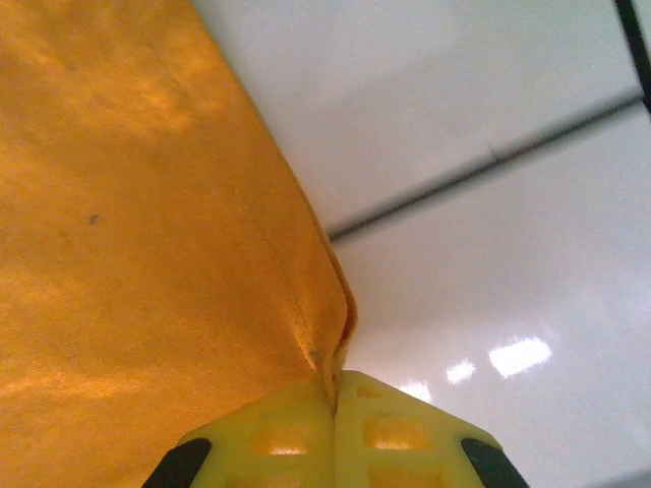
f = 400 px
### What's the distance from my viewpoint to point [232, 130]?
Looking through the camera, point [232, 130] is about 97mm away.

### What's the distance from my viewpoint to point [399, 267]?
Looking through the camera, point [399, 267] is about 106mm away.

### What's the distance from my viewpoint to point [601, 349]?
Looking through the camera, point [601, 349] is about 106mm away.

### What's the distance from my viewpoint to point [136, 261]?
Looking through the camera, point [136, 261] is about 104mm away.

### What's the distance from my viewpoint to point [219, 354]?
Looking through the camera, point [219, 354] is about 108mm away.

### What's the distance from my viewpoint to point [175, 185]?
Looking through the camera, point [175, 185] is about 100mm away.

